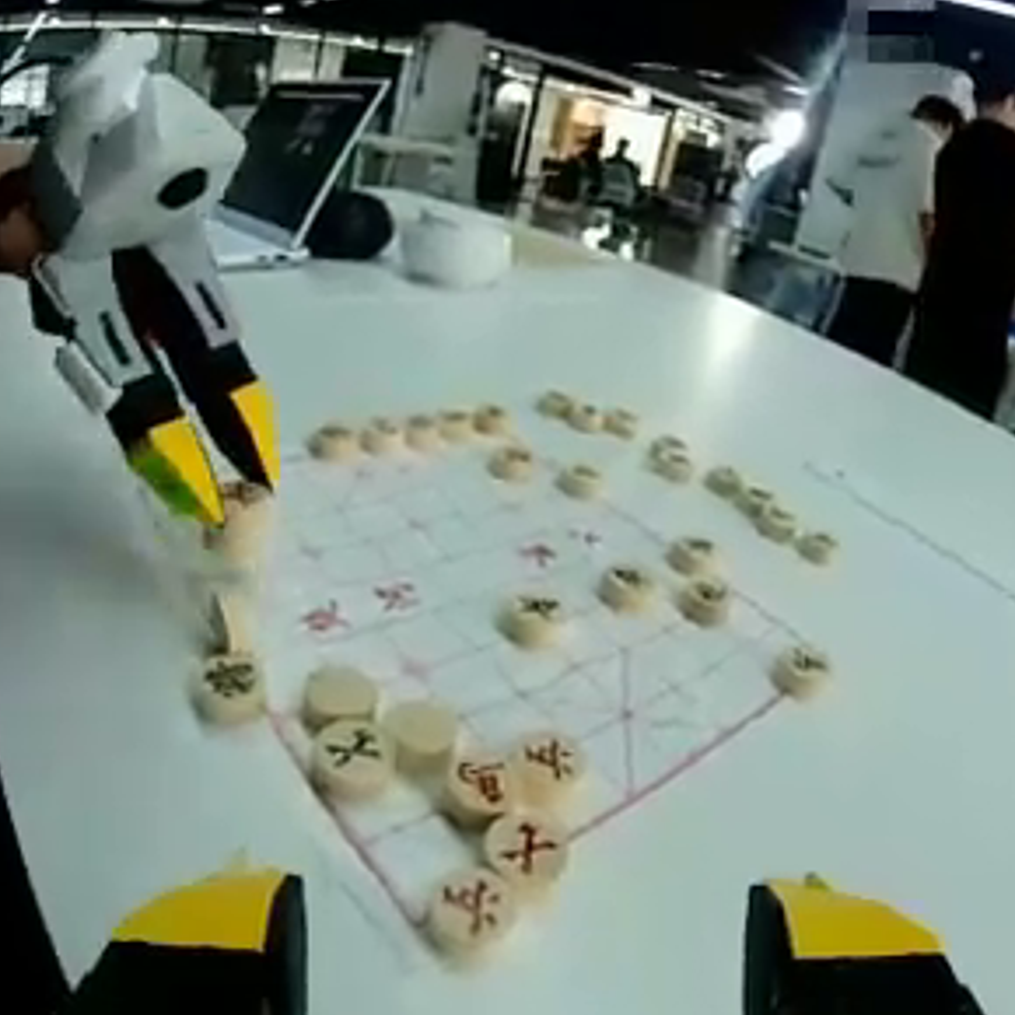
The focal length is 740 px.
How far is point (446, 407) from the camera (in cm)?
52.4
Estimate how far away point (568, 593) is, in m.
0.35
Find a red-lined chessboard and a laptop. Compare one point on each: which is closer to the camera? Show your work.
Red-lined chessboard: pixel (400, 554), depth ≈ 35.4 cm
Laptop: pixel (306, 124), depth ≈ 85.5 cm
Comparison: 35.4 < 85.5
Closer: red-lined chessboard
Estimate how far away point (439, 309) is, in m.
0.76
